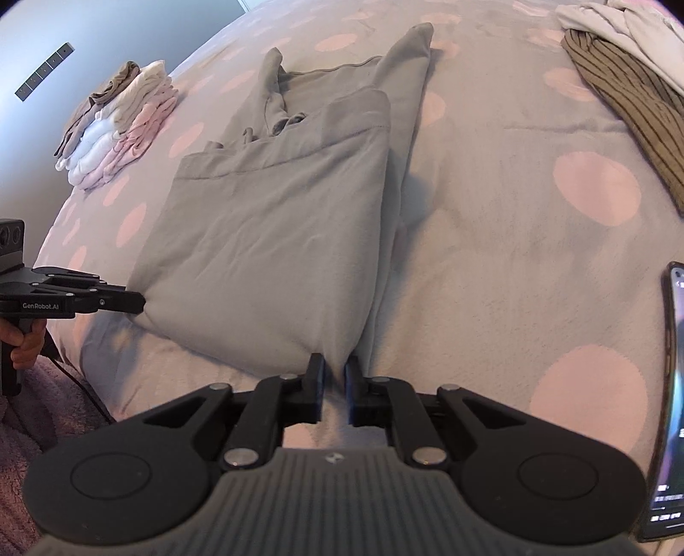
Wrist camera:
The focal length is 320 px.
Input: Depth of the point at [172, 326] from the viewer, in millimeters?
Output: ~203 mm
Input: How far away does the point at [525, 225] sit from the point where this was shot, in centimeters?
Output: ~16.9 cm
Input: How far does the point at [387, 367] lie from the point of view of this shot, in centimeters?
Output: ~16.3 cm
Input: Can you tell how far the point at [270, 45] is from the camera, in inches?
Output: ~20.2 in
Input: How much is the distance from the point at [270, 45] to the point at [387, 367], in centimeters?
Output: ~66.5 cm
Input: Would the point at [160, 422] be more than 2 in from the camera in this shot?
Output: Yes
